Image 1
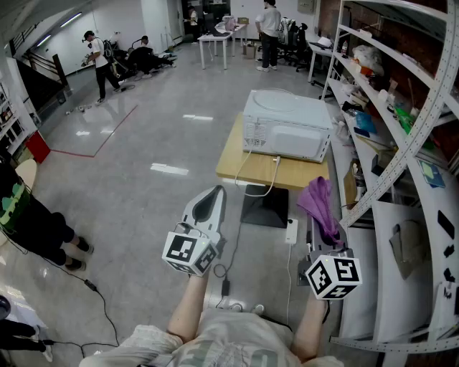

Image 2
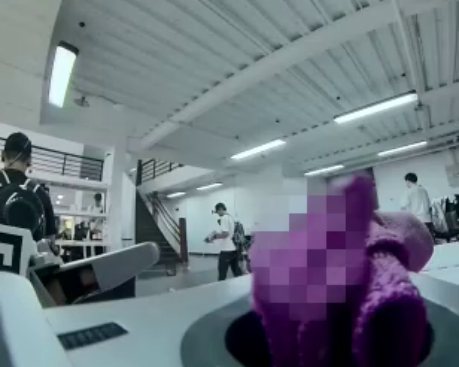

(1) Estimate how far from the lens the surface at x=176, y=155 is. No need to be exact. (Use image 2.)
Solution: 5.2 meters
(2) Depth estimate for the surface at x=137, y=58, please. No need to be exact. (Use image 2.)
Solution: 2.5 meters
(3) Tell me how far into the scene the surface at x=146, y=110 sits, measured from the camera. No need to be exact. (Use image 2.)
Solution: 3.7 meters
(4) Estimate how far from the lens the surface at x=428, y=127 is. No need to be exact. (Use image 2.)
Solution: 3.6 meters
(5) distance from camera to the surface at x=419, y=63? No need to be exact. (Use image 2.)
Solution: 1.9 meters
